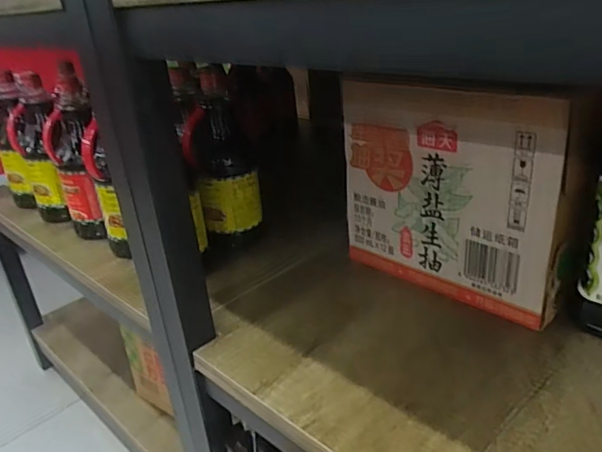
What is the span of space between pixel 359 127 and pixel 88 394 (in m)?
0.795

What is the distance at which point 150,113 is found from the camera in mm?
436

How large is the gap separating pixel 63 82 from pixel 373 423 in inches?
25.32

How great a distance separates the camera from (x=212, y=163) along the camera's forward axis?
70.8 centimetres

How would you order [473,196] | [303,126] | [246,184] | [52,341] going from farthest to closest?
[303,126] > [52,341] > [246,184] > [473,196]

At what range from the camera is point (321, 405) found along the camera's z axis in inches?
18.50

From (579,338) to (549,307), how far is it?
0.042 metres

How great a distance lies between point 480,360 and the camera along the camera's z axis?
0.508 meters

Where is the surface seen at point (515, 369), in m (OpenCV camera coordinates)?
(0.213, 0.142, 0.493)

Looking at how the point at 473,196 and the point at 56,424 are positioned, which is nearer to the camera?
the point at 473,196

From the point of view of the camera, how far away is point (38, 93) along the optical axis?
82.5 centimetres

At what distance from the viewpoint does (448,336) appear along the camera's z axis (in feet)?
1.798

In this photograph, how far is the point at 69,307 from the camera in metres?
1.246

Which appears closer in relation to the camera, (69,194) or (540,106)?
(540,106)

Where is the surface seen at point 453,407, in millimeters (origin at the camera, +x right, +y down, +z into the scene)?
(140, 167, 456)

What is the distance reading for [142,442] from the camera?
87.8 cm

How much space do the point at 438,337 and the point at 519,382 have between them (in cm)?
9.5

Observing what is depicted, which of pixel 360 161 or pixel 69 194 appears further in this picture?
pixel 69 194

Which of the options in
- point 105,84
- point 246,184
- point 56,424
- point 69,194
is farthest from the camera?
point 56,424

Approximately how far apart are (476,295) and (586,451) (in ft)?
0.682

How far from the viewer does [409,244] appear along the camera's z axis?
2.067ft

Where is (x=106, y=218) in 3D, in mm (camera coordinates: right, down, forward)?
(-290, -11, 742)

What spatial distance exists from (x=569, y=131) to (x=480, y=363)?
0.240m
